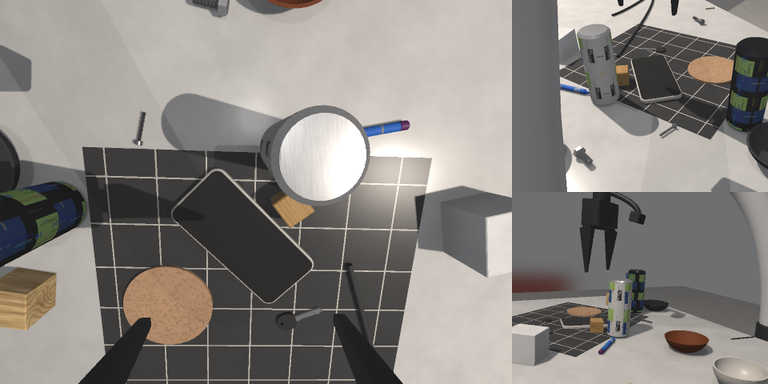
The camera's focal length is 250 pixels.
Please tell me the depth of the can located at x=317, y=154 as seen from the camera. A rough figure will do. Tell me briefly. The can located at x=317, y=154 sits about 5 inches away.
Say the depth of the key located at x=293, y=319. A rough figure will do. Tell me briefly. Roughly 12 inches from the viewpoint.
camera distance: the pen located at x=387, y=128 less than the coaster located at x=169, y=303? yes
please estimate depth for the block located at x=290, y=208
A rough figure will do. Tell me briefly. Around 10 inches.
